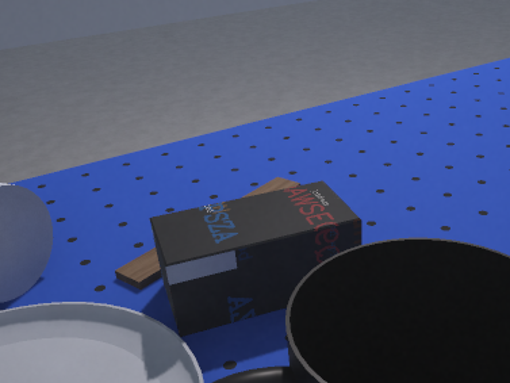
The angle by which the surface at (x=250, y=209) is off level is 0°.
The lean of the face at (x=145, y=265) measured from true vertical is 90°.
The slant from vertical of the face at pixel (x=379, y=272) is 0°.
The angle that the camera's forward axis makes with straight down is 64°.
